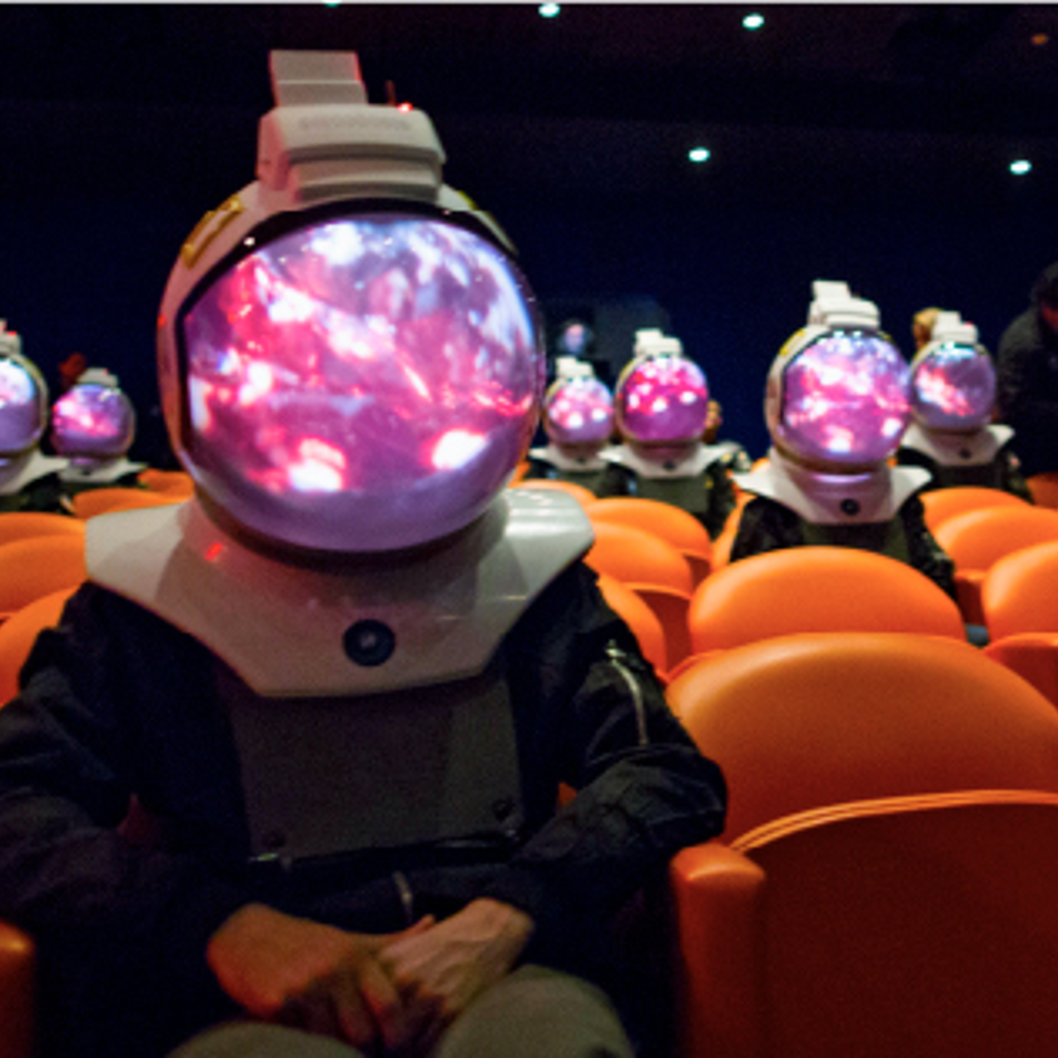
1. How long is the white shoulder armor seen at (343, 604) please? Reply in plain English.
My estimate is 0.49m.
2. Measure the width of the spherical helmet seen at (346, 333) from the image. Reply in plain English.
Just about 0.35m.
3. Between the spherical helmet seen at (346, 333) and the seat backrest seen at (868, 724), which is at greater depth? Reply in plain English.
It's the seat backrest.
4. the orange theater seat seen at (815, 597) or the white shoulder armor seen at (343, 604) nearer to camera
Reply in plain English.
The white shoulder armor, it seems.
